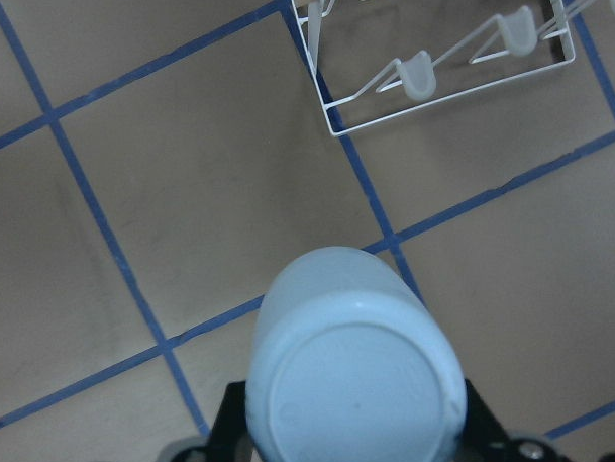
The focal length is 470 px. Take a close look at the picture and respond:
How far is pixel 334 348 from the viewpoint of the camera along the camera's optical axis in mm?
129

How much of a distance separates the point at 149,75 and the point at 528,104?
0.35 meters

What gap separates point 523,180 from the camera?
0.44 meters

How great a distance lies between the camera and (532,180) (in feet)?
1.43

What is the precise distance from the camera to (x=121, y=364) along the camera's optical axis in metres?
0.45

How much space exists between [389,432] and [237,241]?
330 mm

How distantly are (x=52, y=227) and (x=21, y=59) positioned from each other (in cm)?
15.8

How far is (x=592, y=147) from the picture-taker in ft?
1.42

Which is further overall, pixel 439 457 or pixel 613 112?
pixel 613 112

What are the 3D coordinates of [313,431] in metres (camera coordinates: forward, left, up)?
(0.129, -0.002, -0.055)

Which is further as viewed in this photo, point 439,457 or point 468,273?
point 468,273

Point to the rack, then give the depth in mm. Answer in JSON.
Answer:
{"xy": [418, 78], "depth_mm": 279}

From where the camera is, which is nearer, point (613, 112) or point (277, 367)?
point (277, 367)

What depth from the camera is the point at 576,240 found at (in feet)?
1.44

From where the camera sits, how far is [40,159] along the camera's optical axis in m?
0.44

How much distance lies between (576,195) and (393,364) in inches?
15.32

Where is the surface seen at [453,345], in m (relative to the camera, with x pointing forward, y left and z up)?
(0.449, -0.141, -0.110)

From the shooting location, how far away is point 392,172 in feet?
1.44
